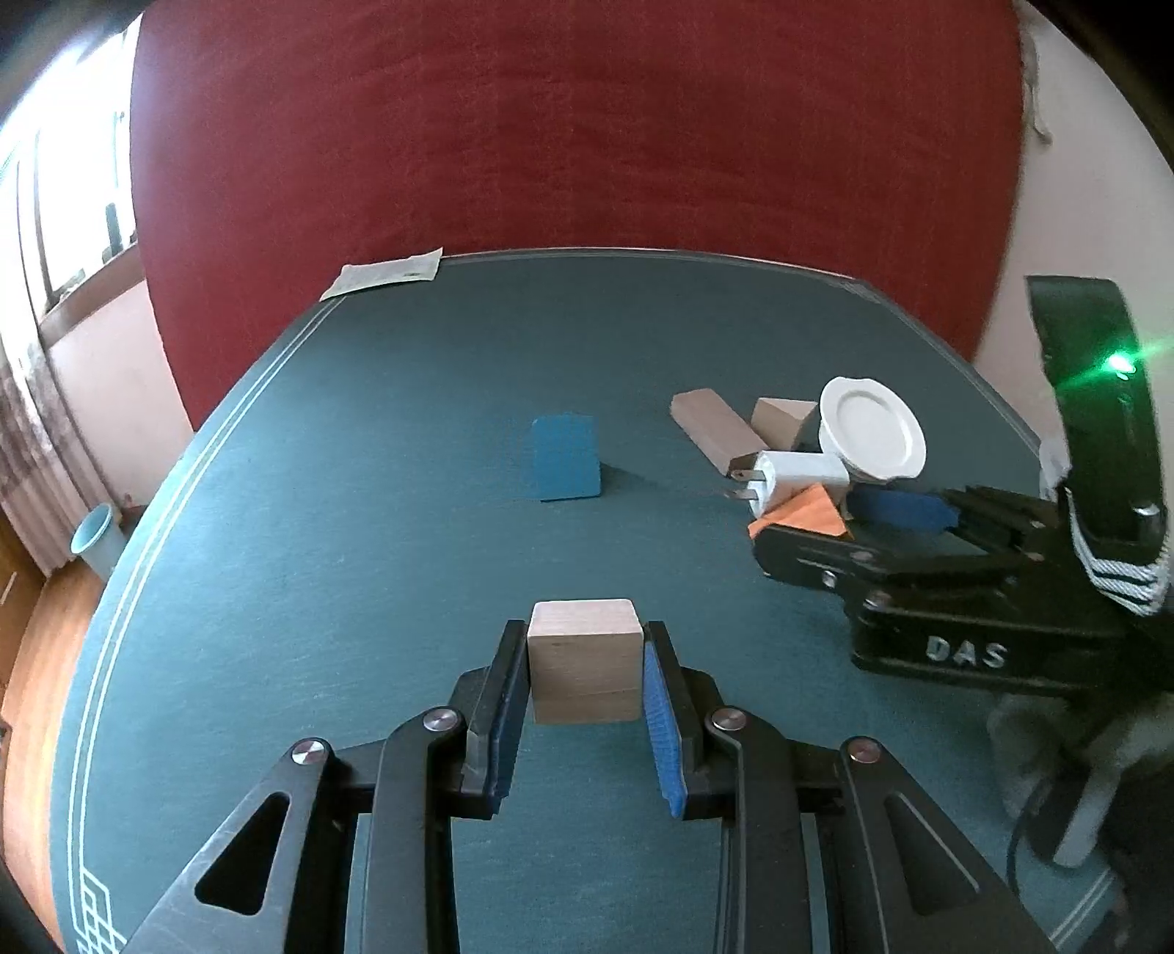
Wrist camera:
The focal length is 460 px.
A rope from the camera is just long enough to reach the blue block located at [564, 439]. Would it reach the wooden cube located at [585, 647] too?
yes
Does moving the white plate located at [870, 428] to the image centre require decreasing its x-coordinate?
yes
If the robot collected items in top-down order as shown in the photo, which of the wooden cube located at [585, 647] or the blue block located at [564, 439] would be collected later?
the wooden cube
